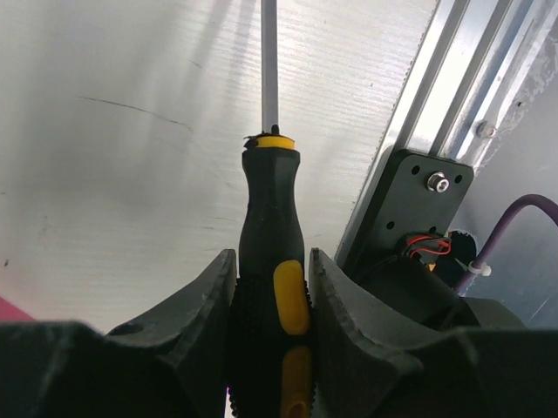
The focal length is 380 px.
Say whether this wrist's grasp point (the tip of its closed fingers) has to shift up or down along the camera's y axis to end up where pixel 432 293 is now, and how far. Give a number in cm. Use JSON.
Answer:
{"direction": "down", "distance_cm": 3.4}

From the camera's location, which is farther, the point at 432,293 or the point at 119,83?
the point at 432,293

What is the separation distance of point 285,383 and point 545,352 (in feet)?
0.279

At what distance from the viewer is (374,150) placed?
22.7cm

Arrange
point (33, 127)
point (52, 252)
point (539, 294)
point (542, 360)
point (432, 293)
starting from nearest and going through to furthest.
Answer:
point (542, 360) < point (33, 127) < point (52, 252) < point (432, 293) < point (539, 294)

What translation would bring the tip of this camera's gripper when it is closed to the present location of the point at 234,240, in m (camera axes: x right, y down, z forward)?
(-0.024, -0.001, 0.070)

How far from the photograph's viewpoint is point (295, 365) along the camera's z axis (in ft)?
0.352

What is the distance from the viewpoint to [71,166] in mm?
169

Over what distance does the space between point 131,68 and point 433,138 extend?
183mm

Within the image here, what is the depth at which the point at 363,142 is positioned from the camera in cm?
22.1

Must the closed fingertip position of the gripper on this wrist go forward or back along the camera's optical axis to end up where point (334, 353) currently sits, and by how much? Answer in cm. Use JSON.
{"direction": "back", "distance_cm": 5.9}

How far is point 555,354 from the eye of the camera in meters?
0.032

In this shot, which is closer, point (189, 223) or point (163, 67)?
point (163, 67)

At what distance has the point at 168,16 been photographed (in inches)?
6.13

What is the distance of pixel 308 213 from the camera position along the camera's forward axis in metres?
0.229

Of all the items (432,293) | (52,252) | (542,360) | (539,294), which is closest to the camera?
(542,360)

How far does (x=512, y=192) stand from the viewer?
0.294m

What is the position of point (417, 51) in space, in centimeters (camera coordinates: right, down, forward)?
(7.6, -8.7, 20.8)

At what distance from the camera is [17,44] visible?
14.2 centimetres

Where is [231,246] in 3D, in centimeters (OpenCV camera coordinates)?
(-2.8, 2.2, 22.0)

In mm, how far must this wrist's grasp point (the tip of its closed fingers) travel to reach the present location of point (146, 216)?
81

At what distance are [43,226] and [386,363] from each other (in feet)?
0.586

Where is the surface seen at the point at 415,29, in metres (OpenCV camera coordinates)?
(0.073, -0.096, 0.200)

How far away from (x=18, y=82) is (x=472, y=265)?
0.330 m

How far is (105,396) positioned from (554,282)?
0.471 m

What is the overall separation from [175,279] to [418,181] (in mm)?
163

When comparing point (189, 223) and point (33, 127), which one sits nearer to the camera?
point (33, 127)
